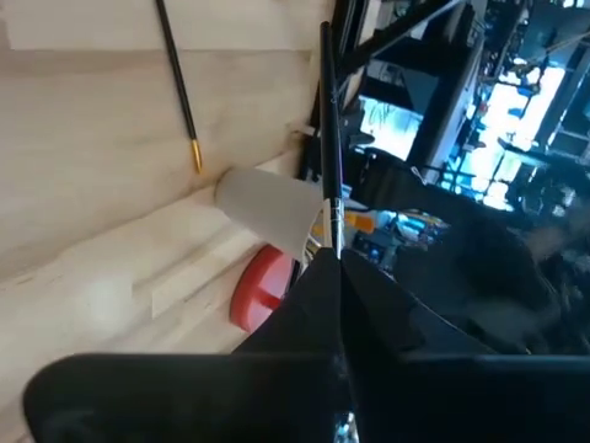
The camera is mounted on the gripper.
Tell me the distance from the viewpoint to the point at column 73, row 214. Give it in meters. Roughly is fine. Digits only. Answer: 0.29
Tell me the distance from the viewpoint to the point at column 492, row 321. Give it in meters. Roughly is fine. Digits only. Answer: 0.18
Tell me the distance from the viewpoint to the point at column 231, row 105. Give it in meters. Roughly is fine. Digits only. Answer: 0.40
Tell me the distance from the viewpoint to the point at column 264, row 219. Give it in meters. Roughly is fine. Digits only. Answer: 0.41
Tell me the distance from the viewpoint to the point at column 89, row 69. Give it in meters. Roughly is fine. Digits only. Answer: 0.26
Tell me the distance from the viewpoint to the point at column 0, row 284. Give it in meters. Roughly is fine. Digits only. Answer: 0.26
